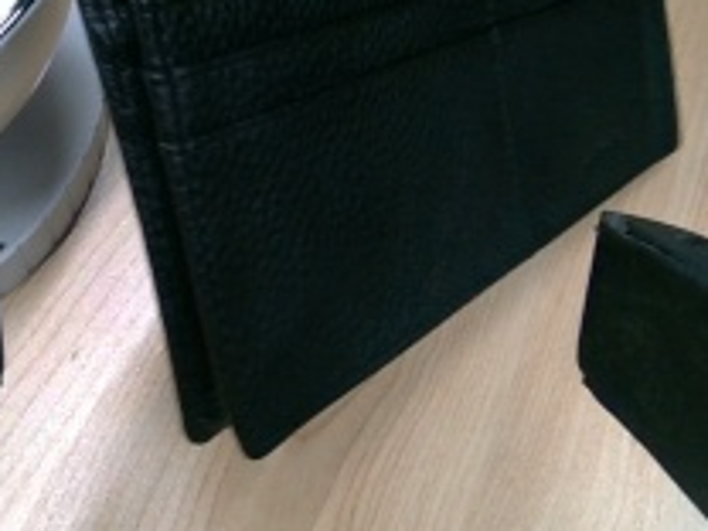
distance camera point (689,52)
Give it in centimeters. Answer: 27.9 cm
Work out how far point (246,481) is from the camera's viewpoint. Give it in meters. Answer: 0.179 m
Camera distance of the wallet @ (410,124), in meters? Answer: 0.166 m
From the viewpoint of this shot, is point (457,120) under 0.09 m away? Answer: No
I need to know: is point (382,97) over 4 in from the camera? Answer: Yes
